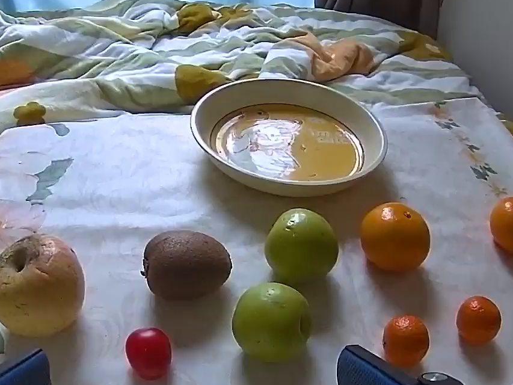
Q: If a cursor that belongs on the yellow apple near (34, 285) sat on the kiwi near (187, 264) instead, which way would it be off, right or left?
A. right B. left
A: A.
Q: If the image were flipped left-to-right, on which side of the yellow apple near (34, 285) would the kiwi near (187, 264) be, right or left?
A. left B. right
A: A.
